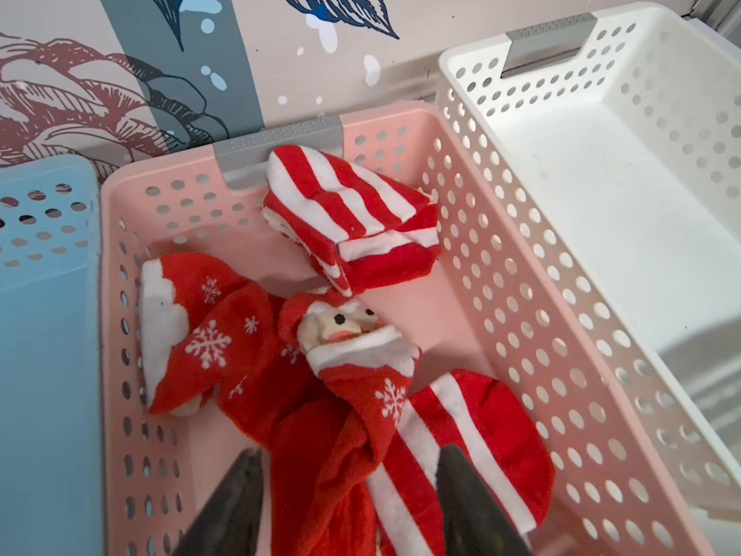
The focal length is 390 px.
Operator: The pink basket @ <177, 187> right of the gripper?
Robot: no
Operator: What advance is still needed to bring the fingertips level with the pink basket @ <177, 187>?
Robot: ~17 cm
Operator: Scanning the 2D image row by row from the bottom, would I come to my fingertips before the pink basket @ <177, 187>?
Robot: yes
